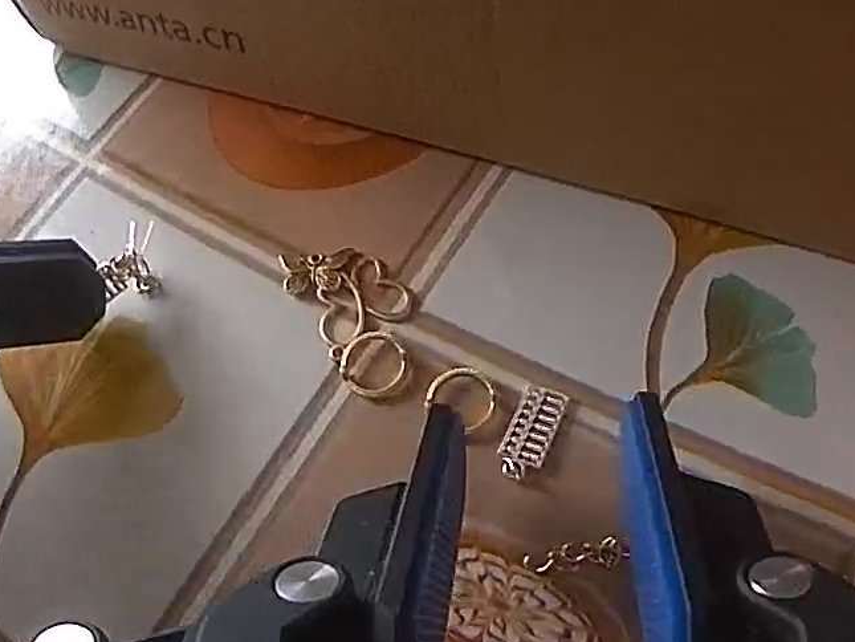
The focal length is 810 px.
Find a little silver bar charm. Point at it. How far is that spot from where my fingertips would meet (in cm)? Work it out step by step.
Where the fingertips would meet: at (543, 454), depth ≈ 12.9 cm
Little silver bar charm: at (536, 435), depth ≈ 13.9 cm
Ahead = object depth - fingertip depth = 13.9 - 12.9 = 1.0 cm
Right of the fingertips ≈ -0.1 cm
Down from the fingertips ≈ -0.1 cm
Total distance = sqrt(ahead^2 + right^2 + down^2) = sqrt(1.0^2 + (-0.1)^2 + (-0.1)^2) = 1.0 cm
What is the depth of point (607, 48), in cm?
13.3
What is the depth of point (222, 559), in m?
0.128
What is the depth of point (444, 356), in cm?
15.0
